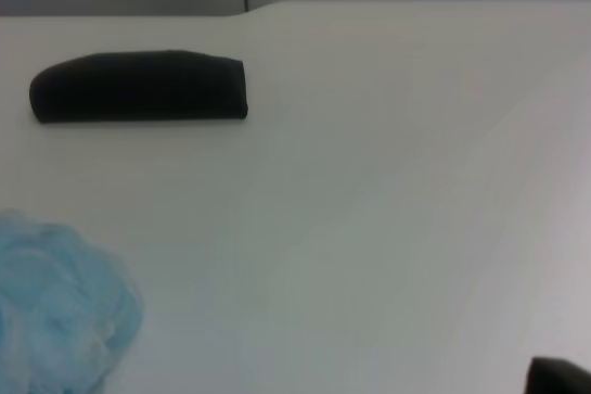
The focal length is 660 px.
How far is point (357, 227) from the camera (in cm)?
46.8
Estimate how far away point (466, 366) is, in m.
0.404
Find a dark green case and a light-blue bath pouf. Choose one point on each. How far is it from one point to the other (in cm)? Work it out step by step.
Dark green case: pixel (139, 88), depth ~ 52.0 cm
Light-blue bath pouf: pixel (20, 327), depth ~ 32.1 cm
Offset across the image ~ 17.0 cm
Depth offset = 52.0 - 32.1 = 19.9 cm
Straight-line distance = sqrt(offset across the image**2 + depth offset**2) = sqrt(17.0**2 + 19.9**2) = 26.2 cm
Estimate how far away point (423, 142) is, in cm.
51.0
